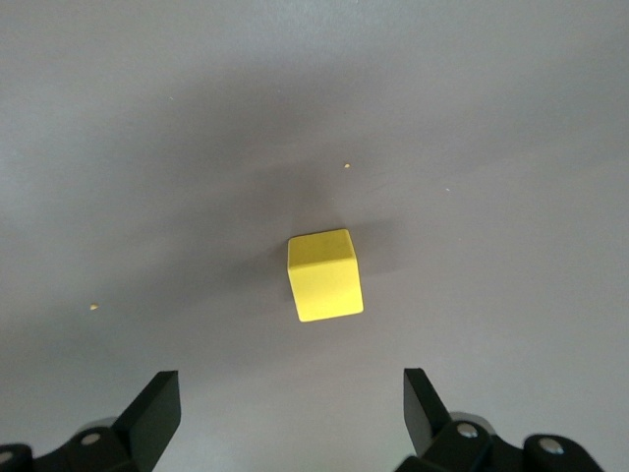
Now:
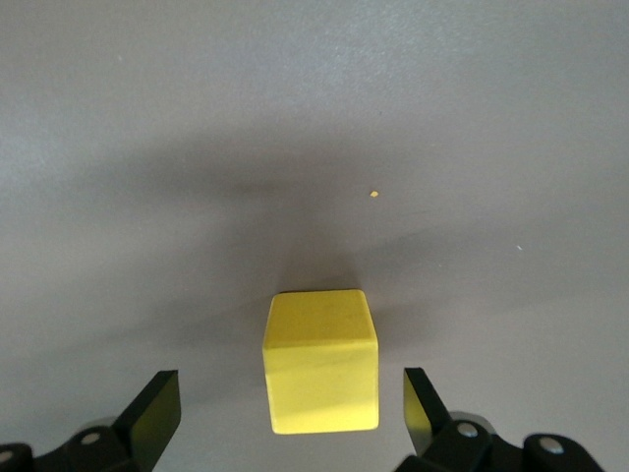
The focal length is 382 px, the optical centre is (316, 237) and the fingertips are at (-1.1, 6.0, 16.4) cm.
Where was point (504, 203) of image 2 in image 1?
[434, 161]
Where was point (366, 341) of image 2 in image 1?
[350, 259]
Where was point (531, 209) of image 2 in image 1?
[452, 163]
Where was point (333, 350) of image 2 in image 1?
[330, 267]
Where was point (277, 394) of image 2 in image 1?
[300, 298]
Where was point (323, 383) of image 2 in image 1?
[327, 287]
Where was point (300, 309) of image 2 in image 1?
[307, 245]
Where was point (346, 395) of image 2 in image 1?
[342, 293]
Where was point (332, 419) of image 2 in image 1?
[335, 309]
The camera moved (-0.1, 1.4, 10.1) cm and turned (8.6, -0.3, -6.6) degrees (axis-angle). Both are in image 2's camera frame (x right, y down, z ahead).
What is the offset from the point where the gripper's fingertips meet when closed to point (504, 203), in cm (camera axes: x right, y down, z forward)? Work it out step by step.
Match in image 1: (434, 161)
Lens distortion: small
With the camera's turn undone = (434, 161) rotated by (-8.6, 0.3, 6.6) degrees = (439, 233)
Parallax in x = 439 - 504 = -65 px
Pixels from centre = 439 - 316 = 123 px
Depth = (focal length * move right - pixels from centre * move ahead) / parallax = (382 * (-0.1) - 123 * 10.1) / (-65) = (-38.2 - 1242.3) / (-65) = -1280.5 / (-65) = 19.7 cm
Right of the camera = (x - centre x) * depth / focal length = (504 - 316) * 19.7 / 382 = 9.7 cm
Down from the camera = (y - centre y) * depth / focal length = (203 - 237) * 19.7 / 382 = -1.8 cm
Offset = (right, down, depth) - fingertips = (9.7, -1.8, 19.7) - (-1.1, 6.0, 16.4) = (10.8, -7.8, 3.3) cm
Between the fingers? no
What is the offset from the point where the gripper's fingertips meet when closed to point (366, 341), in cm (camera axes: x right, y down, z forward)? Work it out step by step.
Match in image 1: (350, 259)
Lens distortion: small
With the camera's turn undone = (350, 259) rotated by (-8.6, 0.3, 6.6) degrees = (347, 321)
Parallax in y = 321 - 341 = -20 px
Pixels from centre = 321 - 237 = 84 px
Depth = (focal length * move down - pixels from centre * move ahead) / parallax = (382 * 1.4 - 84 * 10.1) / (-20) = (534.8 - 848.4) / (-20) = -313.6 / (-20) = 15.7 cm
Right of the camera = (x - centre x) * depth / focal length = (366 - 316) * 15.7 / 382 = 2.1 cm
Down from the camera = (y - centre y) * depth / focal length = (341 - 237) * 15.7 / 382 = 4.3 cm
Offset = (right, down, depth) - fingertips = (2.1, 4.3, 15.7) - (-1.1, 6.0, 16.4) = (3.2, -1.7, -0.7) cm
Between the fingers? maybe
